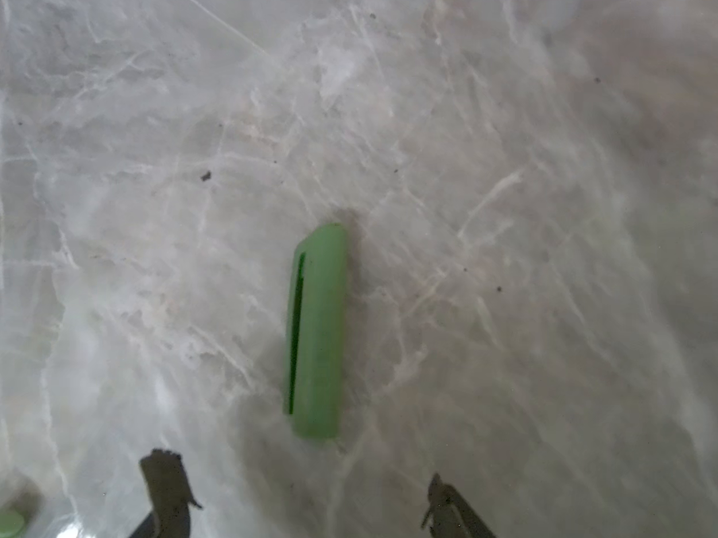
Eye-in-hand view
Input: Pixel (148, 70) farther than the dark green pen cap at (317, 334) by? Answer in millimeters. Return JSON.
Output: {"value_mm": 28}
